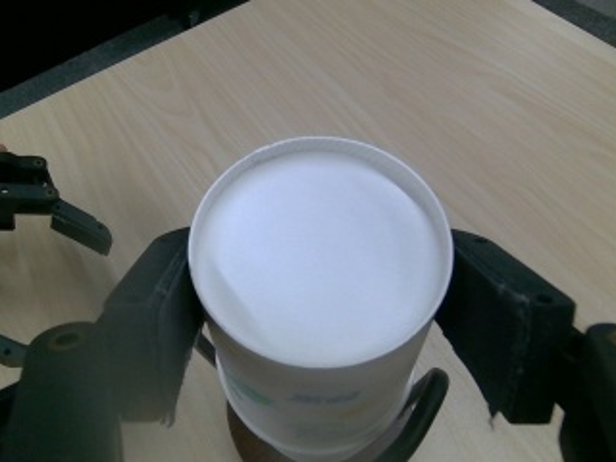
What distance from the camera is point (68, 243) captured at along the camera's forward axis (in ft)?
1.021

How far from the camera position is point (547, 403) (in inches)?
2.96

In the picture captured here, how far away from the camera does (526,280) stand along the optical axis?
7.7cm

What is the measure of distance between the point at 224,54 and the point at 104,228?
24.0 cm

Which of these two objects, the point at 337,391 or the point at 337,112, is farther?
the point at 337,112

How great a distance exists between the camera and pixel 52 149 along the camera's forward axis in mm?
358

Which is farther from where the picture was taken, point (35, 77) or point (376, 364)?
point (35, 77)

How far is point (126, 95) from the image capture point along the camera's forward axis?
386 mm

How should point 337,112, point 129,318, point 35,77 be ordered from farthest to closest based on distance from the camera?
point 35,77 > point 337,112 > point 129,318

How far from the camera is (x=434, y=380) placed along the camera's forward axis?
0.141 metres

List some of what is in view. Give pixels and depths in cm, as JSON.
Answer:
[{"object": "top cup", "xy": [320, 255], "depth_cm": 8.2}, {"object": "table", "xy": [547, 124], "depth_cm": 34.9}]

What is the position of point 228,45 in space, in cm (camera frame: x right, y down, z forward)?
(-8.0, -18.6, 41.2)

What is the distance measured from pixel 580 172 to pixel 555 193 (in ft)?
0.096

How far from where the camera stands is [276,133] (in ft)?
1.164

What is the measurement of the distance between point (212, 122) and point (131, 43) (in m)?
1.177

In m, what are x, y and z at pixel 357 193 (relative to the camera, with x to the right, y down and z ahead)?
(0.010, -0.008, 0.089)

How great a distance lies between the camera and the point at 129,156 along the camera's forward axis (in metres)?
0.350

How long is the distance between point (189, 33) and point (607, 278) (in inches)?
16.51
